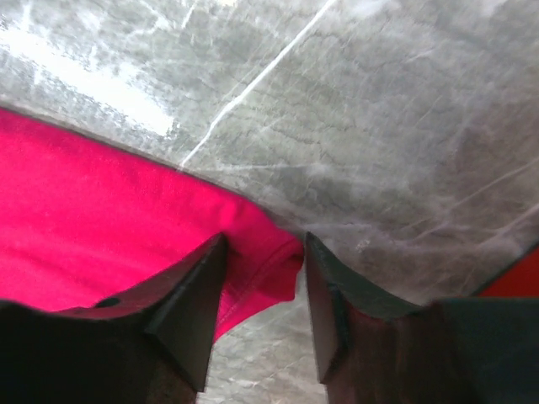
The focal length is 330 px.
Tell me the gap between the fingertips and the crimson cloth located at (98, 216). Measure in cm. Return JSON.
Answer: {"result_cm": 7.5}
